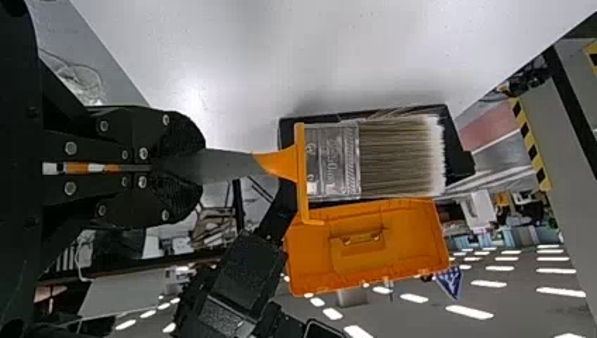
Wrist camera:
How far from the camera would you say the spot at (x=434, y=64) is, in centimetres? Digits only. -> 45.2
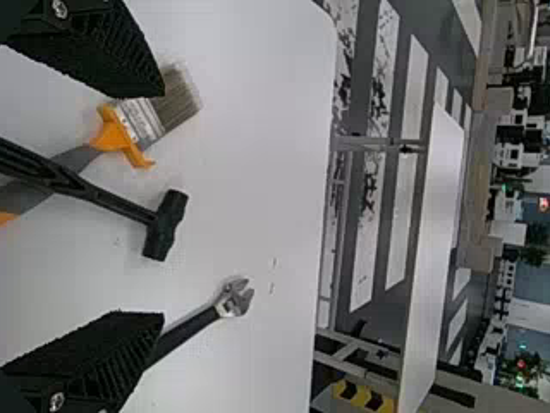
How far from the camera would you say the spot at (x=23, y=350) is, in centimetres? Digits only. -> 30.0
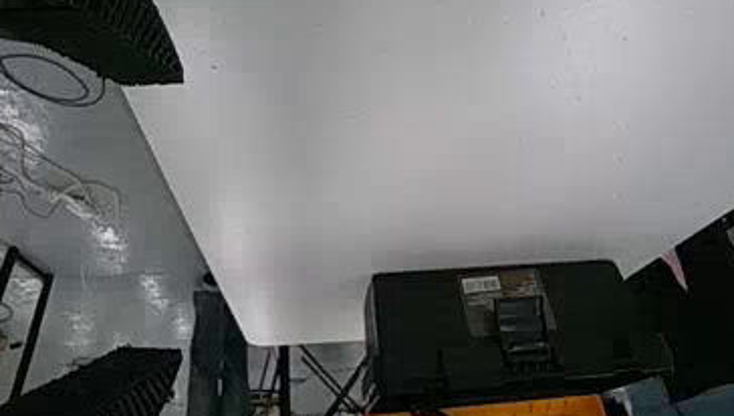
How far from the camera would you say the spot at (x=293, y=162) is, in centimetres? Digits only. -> 35.4
